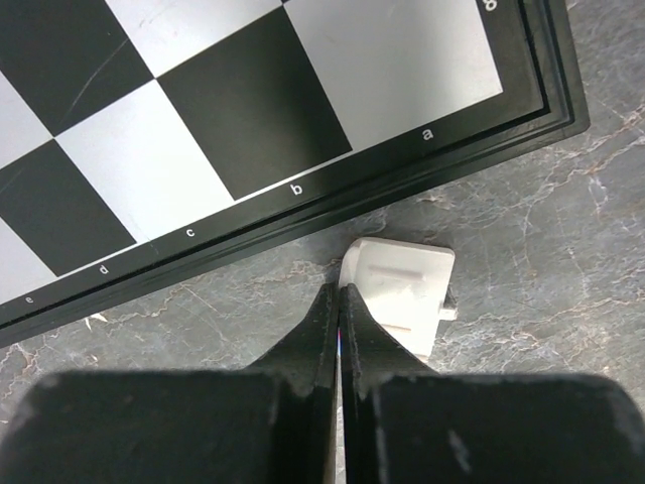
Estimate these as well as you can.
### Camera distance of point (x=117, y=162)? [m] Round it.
about 0.12 m

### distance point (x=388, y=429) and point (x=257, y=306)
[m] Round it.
about 0.14 m

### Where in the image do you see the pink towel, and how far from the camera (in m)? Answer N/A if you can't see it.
N/A

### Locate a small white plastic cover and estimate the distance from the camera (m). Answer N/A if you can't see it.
(x=403, y=287), 0.14 m

